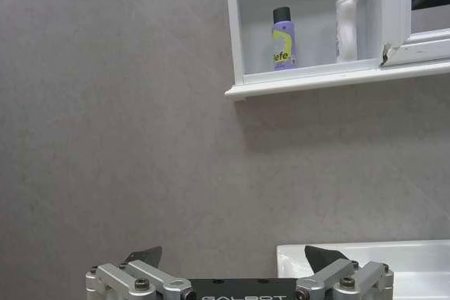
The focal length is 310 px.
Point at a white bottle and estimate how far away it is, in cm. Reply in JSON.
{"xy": [351, 33], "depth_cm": 58.6}
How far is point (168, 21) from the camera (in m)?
0.72
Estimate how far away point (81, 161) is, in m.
0.83
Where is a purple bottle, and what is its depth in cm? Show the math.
Pixel: (283, 30)
Opposite edges: (281, 7), (285, 68)
Size in pixels = √((285 - 281)² + (68 - 7)²) = 61 px
Physical size ≈ 12.0 cm
Distance = focal length × physical size / size in pixels = 310 × 12.0 / 61 = 61.0 cm
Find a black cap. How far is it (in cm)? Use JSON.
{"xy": [281, 13], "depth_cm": 60.0}
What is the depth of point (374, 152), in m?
0.70
